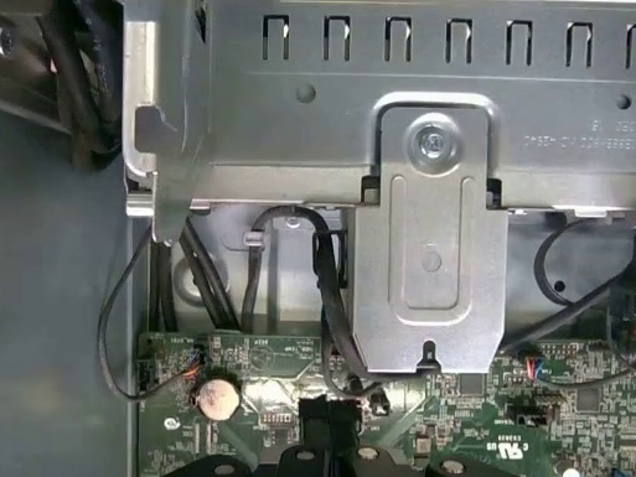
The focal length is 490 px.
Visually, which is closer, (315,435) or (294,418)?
(315,435)

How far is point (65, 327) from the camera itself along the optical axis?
169 millimetres

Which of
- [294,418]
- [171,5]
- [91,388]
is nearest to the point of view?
[171,5]

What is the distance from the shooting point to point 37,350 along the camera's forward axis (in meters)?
0.150

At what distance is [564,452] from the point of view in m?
0.250

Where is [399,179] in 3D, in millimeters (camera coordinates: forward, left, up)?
(156, -26, 19)

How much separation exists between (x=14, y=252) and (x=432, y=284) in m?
0.125

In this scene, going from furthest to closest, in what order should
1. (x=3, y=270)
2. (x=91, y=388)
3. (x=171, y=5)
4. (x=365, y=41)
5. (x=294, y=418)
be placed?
(x=294, y=418) → (x=91, y=388) → (x=365, y=41) → (x=3, y=270) → (x=171, y=5)

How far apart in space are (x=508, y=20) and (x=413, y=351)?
10.9cm

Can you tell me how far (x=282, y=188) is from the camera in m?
0.157

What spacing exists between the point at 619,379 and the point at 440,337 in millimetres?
149

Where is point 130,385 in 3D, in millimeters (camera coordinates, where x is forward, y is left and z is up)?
(235, 91, -72)

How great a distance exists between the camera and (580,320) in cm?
26.0

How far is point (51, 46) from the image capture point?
0.394 ft

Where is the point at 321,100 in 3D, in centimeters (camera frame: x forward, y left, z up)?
(15.5, -0.1, 4.4)

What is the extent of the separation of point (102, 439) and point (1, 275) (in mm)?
105

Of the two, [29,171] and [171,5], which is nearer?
[171,5]

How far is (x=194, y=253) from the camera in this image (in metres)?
0.245

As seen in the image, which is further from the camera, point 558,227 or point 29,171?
point 558,227

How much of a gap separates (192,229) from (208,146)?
0.327ft

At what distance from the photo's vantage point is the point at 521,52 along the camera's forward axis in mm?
156

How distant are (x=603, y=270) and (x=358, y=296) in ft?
0.562

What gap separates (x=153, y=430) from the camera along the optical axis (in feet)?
0.795
